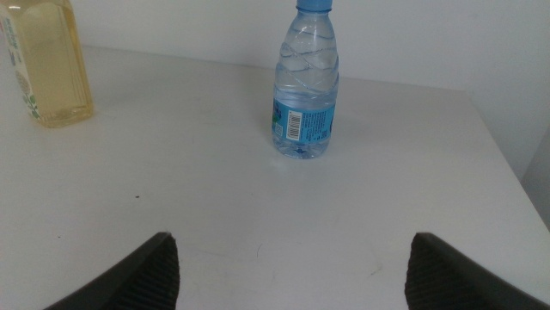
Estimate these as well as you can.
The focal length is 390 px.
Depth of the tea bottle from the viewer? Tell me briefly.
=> Estimated at 16.0 inches.
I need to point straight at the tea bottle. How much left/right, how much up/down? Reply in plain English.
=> Needs 9.6 inches left and 0.5 inches up to point at the tea bottle.
